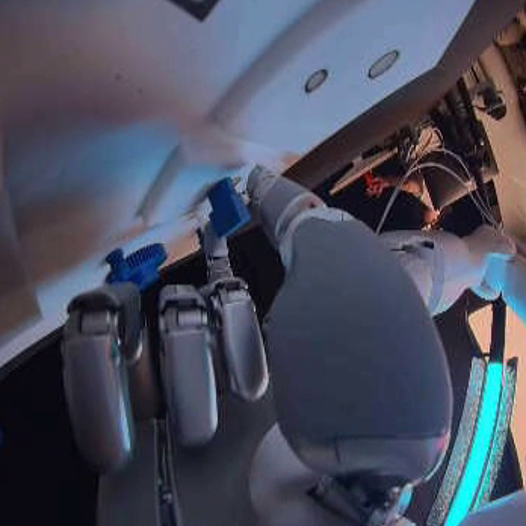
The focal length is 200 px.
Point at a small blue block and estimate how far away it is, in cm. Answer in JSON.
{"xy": [230, 213], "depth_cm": 11.9}
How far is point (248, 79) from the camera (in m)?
0.063
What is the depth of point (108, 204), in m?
0.075
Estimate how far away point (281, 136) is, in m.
0.116
